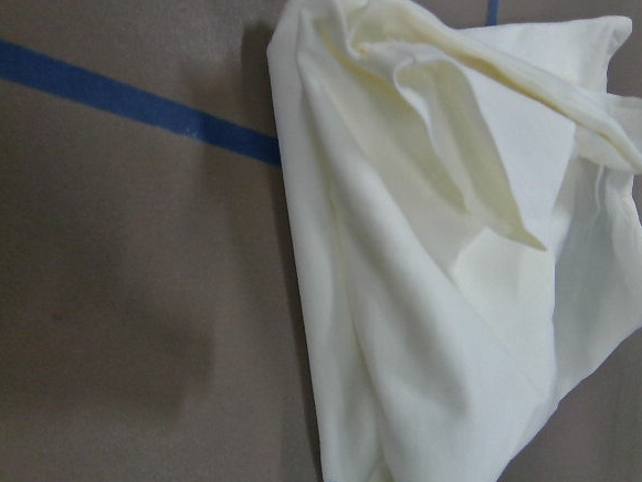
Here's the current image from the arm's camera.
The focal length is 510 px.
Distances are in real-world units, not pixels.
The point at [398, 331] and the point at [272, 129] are 8.9 cm apart.
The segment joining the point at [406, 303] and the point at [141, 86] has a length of 11.4 cm.
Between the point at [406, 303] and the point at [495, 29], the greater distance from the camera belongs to the point at [495, 29].
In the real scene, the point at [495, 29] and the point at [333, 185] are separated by 16.7 cm, point to point.
